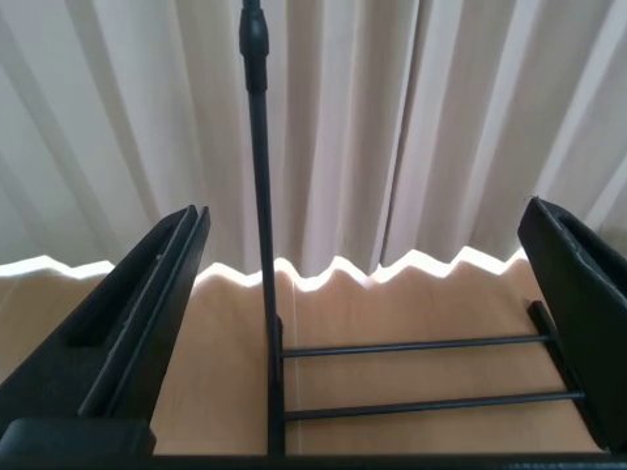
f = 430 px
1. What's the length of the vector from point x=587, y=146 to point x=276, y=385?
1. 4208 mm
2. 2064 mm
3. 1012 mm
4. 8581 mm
3
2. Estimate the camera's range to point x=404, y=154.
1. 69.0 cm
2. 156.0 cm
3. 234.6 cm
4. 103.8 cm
4
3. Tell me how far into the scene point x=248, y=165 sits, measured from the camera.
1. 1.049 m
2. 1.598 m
1
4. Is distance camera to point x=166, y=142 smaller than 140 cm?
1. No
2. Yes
2
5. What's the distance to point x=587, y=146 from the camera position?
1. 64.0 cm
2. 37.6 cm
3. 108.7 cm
3
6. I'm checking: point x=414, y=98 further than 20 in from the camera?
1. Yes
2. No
1
